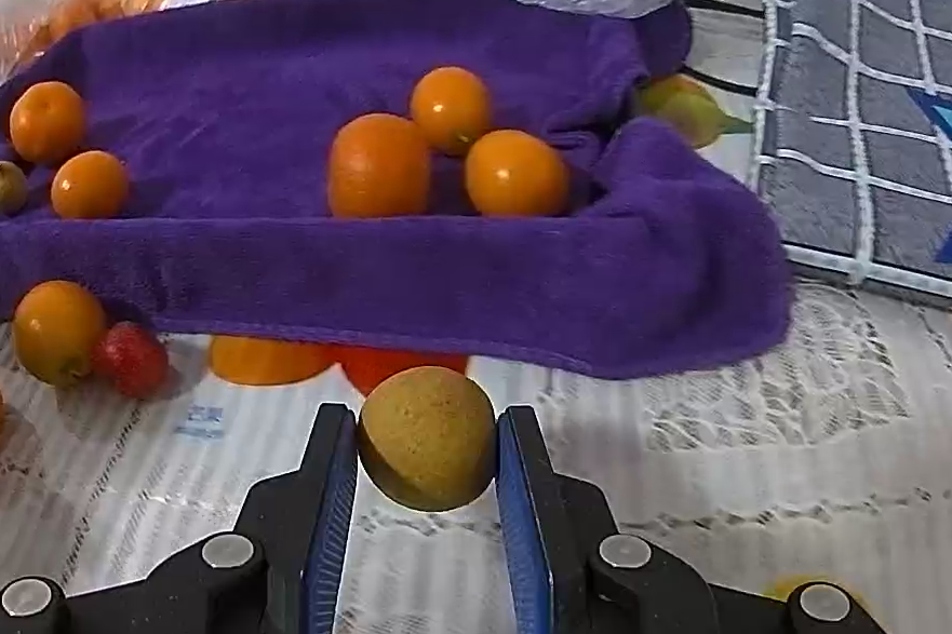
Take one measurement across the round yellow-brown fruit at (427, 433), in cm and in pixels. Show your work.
Actual span ~ 2.6 cm
Endpoints: (427, 366), (427, 511)
Span in the image = 511 - 366 = 145 px
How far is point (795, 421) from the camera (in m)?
0.151
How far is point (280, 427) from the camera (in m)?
0.177
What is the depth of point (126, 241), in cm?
19.3
